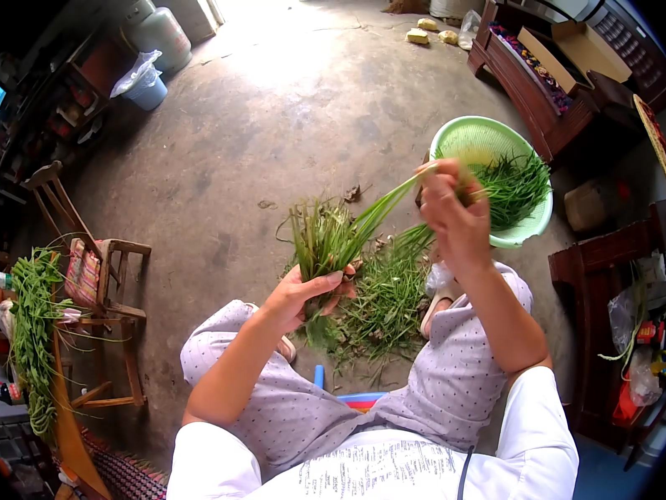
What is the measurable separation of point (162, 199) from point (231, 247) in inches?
20.61

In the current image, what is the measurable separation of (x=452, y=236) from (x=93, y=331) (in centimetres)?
159.6

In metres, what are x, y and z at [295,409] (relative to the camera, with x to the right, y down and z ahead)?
(-0.068, 0.297, 0.407)

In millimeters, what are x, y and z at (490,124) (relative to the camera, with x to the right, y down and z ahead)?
(391, -307, 489)

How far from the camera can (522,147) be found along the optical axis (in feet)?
1.560

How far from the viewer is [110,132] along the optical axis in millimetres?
1195

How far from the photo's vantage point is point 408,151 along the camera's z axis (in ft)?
3.027

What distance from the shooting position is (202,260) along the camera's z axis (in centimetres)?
91.4

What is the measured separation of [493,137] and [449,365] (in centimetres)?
55.8

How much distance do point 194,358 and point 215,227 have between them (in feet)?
2.319

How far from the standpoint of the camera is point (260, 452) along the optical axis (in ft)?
1.184

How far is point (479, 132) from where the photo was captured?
533 mm

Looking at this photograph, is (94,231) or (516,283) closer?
(516,283)

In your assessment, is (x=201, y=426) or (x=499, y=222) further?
(x=499, y=222)

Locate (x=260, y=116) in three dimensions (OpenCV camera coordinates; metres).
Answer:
(-0.327, -0.608, 1.022)

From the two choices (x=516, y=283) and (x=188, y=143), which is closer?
(x=516, y=283)

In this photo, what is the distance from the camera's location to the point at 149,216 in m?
1.015

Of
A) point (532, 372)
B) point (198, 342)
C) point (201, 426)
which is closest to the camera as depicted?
point (532, 372)

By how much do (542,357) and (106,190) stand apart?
1941mm

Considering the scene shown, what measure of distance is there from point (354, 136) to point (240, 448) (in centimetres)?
102.8

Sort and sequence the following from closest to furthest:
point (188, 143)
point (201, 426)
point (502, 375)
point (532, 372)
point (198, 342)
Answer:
point (532, 372) < point (201, 426) < point (502, 375) < point (198, 342) < point (188, 143)

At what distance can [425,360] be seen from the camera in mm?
490

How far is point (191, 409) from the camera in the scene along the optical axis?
289 mm
